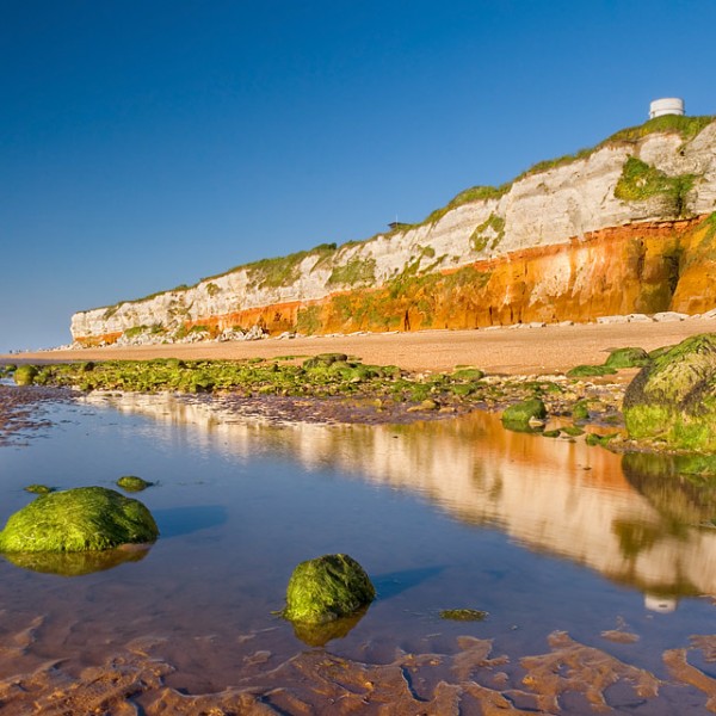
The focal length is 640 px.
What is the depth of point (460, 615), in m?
4.584
